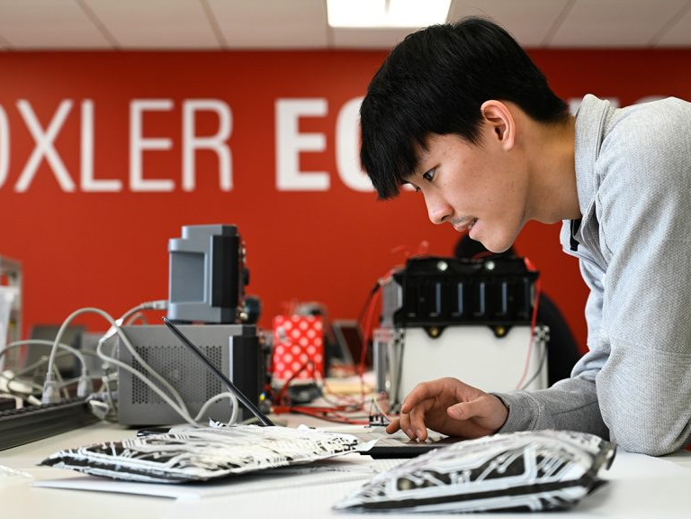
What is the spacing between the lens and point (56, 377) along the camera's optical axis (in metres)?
1.54

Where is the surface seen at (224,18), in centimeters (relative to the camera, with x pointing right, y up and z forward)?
(-61, 121, 426)

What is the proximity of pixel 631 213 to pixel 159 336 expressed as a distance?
83 centimetres

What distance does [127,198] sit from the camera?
4684 millimetres

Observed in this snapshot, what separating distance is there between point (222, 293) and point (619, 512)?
101 centimetres

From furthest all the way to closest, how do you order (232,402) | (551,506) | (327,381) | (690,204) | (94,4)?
(94,4) > (327,381) > (232,402) > (690,204) > (551,506)

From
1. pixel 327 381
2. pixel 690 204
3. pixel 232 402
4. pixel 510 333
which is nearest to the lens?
pixel 690 204

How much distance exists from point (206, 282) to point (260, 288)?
314 centimetres

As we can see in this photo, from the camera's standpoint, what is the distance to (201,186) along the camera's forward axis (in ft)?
15.4

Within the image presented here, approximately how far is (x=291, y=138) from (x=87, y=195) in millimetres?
1154

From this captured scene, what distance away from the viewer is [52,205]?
469cm

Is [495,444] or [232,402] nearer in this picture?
[495,444]

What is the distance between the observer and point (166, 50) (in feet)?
15.5

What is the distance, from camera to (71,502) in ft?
2.29

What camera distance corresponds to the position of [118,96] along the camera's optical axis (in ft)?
15.5

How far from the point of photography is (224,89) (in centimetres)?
471

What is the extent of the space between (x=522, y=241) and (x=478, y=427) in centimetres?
357

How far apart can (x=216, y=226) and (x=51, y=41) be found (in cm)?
349

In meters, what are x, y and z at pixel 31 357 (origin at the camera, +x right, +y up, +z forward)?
(-0.83, -0.26, 2.27)

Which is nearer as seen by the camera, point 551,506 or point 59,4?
point 551,506

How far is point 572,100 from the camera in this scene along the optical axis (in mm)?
4593

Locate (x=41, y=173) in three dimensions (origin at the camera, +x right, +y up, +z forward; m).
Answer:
(-1.66, 0.47, 4.70)

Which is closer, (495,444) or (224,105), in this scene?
(495,444)
